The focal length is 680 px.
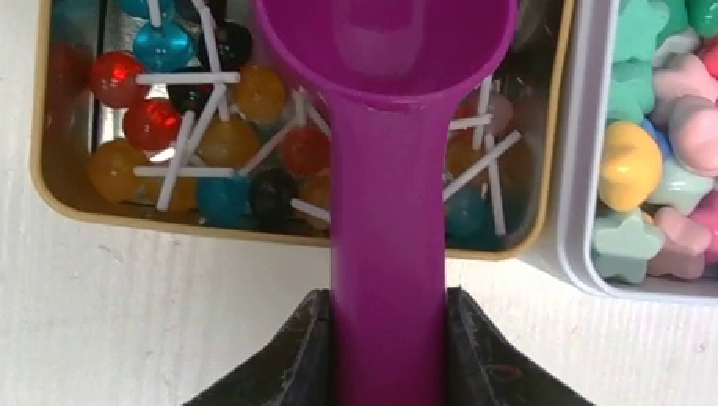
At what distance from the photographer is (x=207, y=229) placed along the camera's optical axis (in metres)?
0.150

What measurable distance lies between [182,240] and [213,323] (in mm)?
26

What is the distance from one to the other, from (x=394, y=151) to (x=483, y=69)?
2.7cm

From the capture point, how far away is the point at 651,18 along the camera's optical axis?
0.182 metres

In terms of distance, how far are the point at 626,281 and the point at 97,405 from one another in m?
0.156

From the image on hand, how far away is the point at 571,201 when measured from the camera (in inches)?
6.03

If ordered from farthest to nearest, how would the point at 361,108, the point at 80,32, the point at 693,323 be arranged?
the point at 693,323
the point at 80,32
the point at 361,108

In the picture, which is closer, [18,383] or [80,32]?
[80,32]

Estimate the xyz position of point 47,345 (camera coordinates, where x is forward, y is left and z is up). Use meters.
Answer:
(0.197, 0.089, -0.041)

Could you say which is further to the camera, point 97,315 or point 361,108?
point 97,315

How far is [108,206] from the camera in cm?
16.6

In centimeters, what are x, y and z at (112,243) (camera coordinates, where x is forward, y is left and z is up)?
(19.7, 7.0, -1.2)

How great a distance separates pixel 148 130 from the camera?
0.181m

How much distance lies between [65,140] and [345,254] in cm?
7.8

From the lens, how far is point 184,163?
7.16 inches

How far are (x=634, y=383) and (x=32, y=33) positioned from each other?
0.695ft

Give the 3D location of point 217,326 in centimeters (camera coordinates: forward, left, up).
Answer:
(20.2, 4.2, -3.7)

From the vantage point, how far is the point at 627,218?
18.0 cm

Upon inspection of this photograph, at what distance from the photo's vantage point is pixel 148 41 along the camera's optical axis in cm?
18.0

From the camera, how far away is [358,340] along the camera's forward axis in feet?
0.409

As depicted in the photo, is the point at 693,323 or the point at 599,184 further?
the point at 693,323

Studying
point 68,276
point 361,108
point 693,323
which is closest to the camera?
point 361,108

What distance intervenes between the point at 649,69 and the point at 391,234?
111 millimetres
